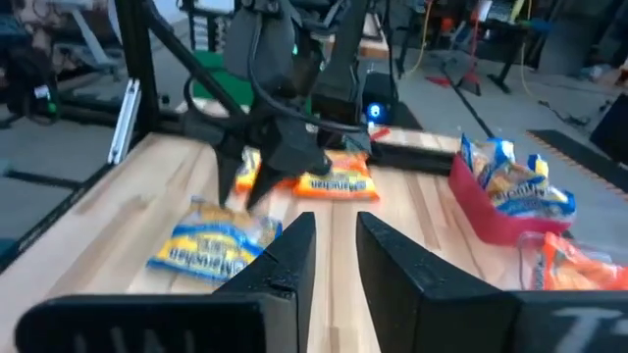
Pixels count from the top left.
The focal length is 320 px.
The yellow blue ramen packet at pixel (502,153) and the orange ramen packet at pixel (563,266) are 19 centimeters apart.
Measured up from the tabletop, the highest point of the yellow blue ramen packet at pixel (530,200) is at 10 centimeters.
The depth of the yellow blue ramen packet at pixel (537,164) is 48 centimeters.
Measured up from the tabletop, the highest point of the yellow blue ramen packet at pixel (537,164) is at 12 centimeters.
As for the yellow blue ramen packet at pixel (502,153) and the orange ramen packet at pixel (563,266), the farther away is the yellow blue ramen packet.
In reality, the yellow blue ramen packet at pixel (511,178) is 5 centimeters wide.
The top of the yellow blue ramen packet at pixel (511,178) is 11 centimeters above the tabletop.
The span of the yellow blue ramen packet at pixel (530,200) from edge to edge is 5 centimeters.
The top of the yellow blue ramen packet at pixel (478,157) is 12 centimeters above the tabletop.
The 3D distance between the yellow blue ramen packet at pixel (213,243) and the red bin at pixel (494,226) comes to 40 centimeters.
